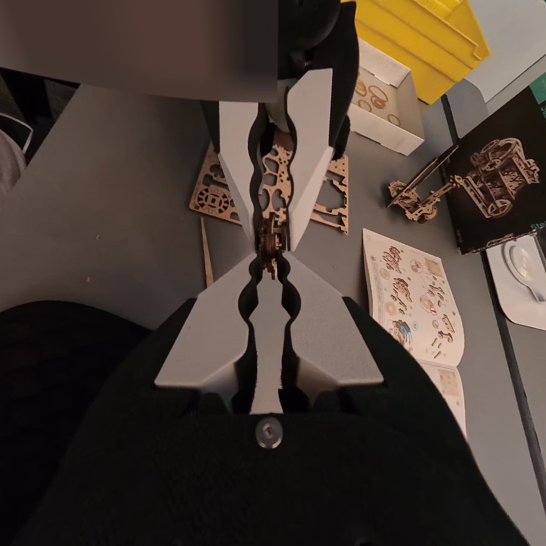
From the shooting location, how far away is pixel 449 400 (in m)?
0.261

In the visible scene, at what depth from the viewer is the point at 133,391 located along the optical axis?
0.203 feet

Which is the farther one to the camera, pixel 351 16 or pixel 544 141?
pixel 544 141

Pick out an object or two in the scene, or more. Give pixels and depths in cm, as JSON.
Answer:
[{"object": "partly built wooden model", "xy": [413, 195], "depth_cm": 33.4}, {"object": "open instruction booklet", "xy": [413, 295], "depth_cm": 28.0}, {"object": "black box", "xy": [502, 183], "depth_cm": 32.1}, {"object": "punched-out wooden sheet", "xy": [212, 201], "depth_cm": 23.5}]

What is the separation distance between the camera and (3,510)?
0.382 feet

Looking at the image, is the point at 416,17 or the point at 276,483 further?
the point at 416,17

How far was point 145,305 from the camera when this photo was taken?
0.186 meters

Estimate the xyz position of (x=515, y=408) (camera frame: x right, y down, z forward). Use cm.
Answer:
(31.6, 17.7, 29.9)

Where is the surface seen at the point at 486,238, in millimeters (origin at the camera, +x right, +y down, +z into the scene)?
(307, -50, 328)

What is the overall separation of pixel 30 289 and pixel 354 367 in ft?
0.720

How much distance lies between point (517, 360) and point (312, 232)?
14.13 inches

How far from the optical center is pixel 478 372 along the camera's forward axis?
29.5 cm

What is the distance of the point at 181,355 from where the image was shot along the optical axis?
0.072 meters

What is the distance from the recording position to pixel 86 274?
7.02 inches

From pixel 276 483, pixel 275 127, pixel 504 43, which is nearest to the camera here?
pixel 276 483

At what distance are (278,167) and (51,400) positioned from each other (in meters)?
0.289

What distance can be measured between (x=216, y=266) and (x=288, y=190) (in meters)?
0.130

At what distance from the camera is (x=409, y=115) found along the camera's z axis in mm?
407
